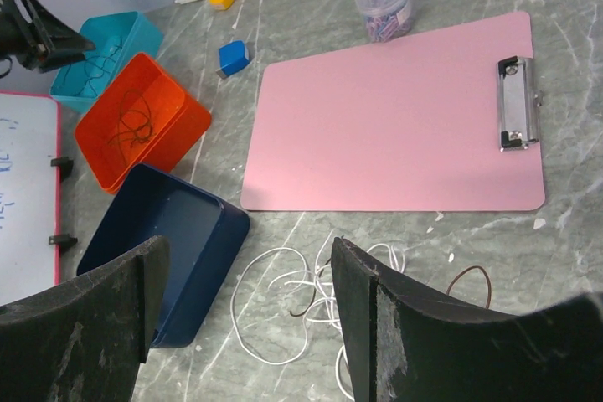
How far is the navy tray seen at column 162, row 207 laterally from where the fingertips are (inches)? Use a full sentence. For the fingers to line up with the navy tray seen at column 162, row 207, the hand should shift 5.6 inches left.
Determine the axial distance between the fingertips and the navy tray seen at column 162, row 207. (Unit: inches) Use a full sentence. The along-axis distance from the fingertips to the navy tray seen at column 162, row 207 works out to 9.8 inches.
